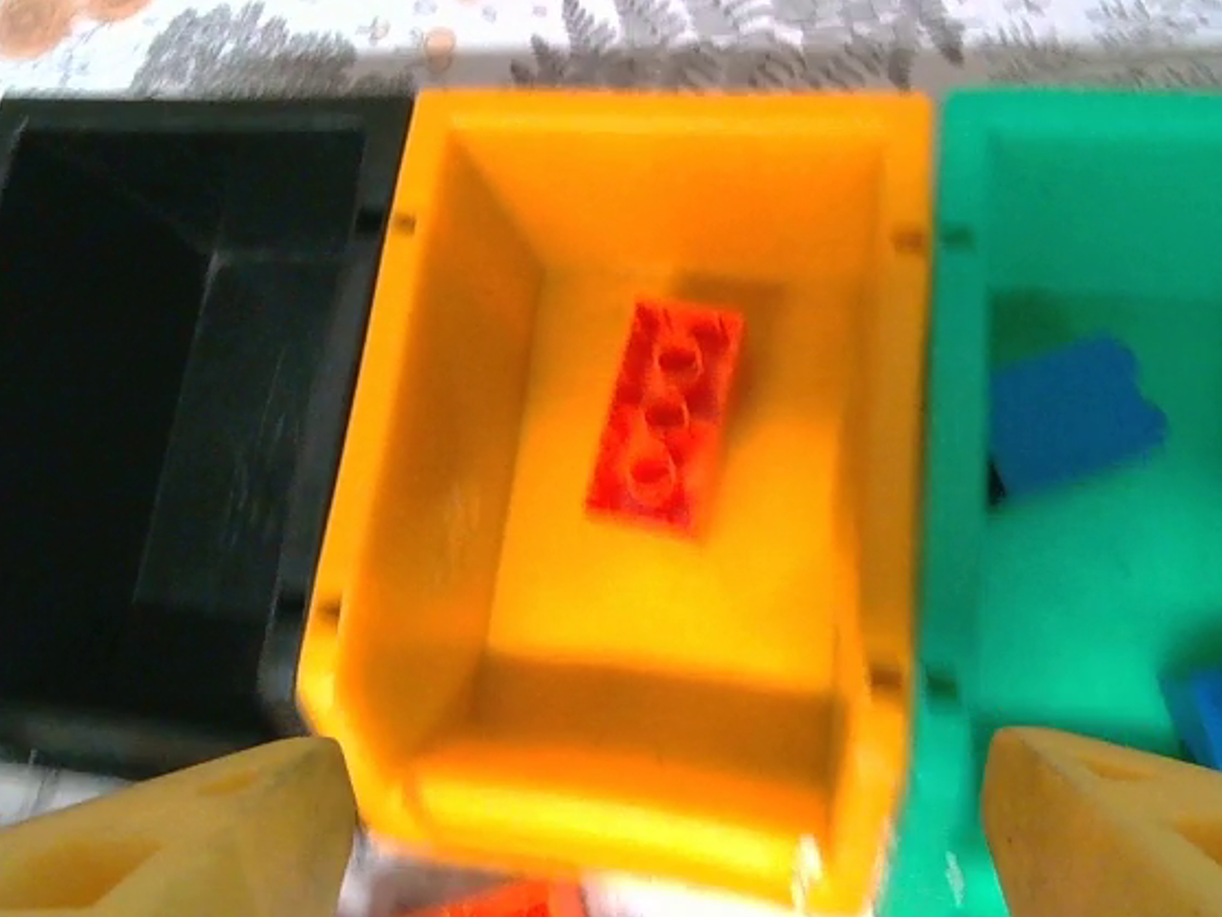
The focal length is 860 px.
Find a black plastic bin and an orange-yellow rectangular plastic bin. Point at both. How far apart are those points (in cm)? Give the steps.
Black plastic bin: pixel (170, 360), depth ≈ 27.9 cm
Orange-yellow rectangular plastic bin: pixel (455, 470), depth ≈ 21.5 cm
Difference across the image ≈ 11.5 cm
Depth difference = 27.9 − 21.5 = 6.4 cm
Distance = √(difference across the image² + depth difference²) = √(11.5² + 6.4²) = 13.2 cm
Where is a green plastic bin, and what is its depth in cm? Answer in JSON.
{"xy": [948, 470], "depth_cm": 16.3}
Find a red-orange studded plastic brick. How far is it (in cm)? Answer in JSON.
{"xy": [665, 409], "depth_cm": 23.4}
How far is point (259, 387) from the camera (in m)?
0.281
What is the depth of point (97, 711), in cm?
22.4
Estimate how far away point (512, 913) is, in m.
0.215
